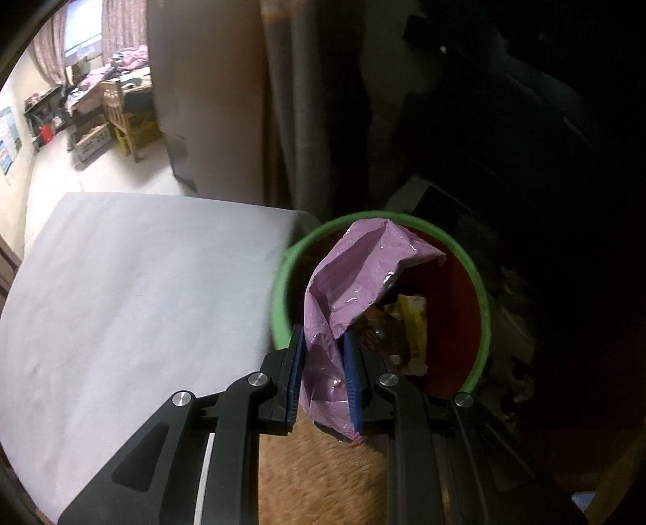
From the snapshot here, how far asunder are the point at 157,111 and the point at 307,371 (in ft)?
3.622

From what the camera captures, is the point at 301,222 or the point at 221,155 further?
the point at 221,155

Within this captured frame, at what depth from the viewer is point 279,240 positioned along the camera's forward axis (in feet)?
0.981

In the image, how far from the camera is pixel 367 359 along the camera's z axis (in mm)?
88

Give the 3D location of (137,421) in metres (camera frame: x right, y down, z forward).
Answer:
(-0.184, 0.149, 0.162)

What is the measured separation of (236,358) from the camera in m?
0.219

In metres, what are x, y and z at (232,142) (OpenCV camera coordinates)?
(-0.148, -0.214, 0.351)

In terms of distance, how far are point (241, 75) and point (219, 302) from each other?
28.9 centimetres

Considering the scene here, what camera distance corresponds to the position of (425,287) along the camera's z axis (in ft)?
1.084

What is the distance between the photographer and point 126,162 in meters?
1.010

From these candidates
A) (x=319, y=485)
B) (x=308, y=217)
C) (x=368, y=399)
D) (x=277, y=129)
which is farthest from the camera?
(x=308, y=217)

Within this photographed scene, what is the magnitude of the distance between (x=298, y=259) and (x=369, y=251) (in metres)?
0.149

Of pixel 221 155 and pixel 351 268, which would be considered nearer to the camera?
pixel 351 268

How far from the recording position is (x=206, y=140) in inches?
15.52

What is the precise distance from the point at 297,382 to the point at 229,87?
37.5 centimetres

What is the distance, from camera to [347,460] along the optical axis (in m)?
0.170

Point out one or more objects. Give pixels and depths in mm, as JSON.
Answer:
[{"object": "grey curtain", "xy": [303, 101], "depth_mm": 221}, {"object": "crumpled pink plastic wrapper", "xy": [355, 279], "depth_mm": 111}]

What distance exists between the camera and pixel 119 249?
25.9 cm
